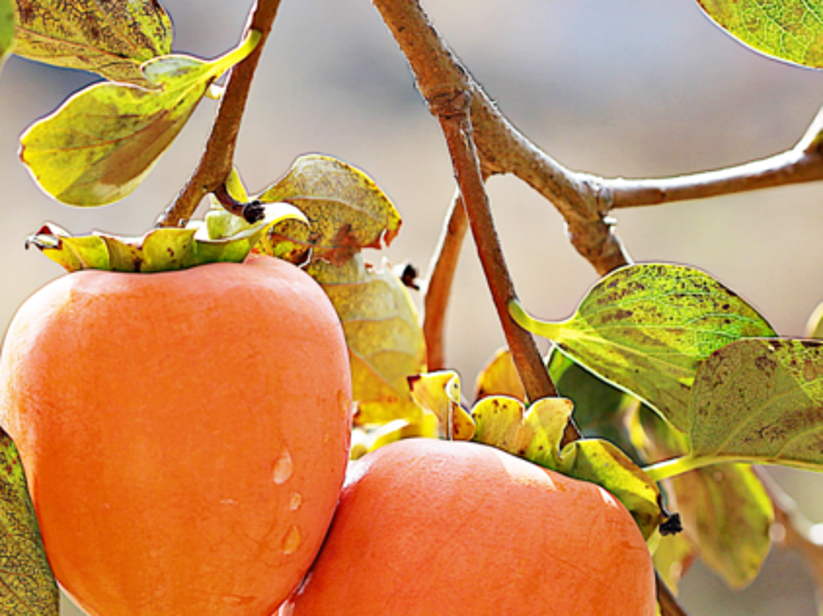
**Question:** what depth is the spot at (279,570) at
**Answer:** ~29.5 cm

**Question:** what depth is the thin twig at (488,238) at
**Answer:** ~32.2 cm

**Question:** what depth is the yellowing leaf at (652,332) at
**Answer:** ~32.9 cm

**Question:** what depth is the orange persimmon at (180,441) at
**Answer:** ~28.0 cm

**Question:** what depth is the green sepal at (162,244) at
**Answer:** ~29.9 cm

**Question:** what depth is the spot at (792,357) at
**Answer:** ~31.4 cm

